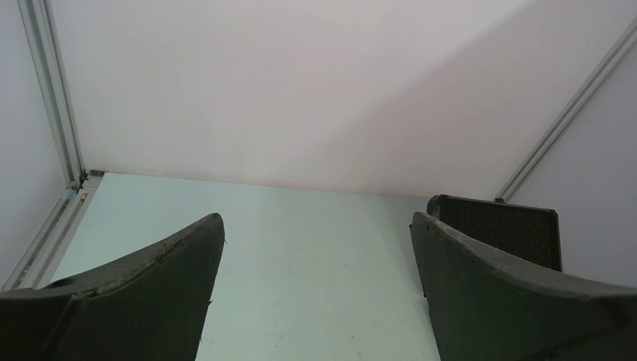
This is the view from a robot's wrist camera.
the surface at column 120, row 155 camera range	71 cm
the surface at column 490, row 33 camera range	69 cm
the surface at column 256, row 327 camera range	54 cm
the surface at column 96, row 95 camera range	62 cm
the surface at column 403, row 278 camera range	72 cm
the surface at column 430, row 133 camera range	83 cm
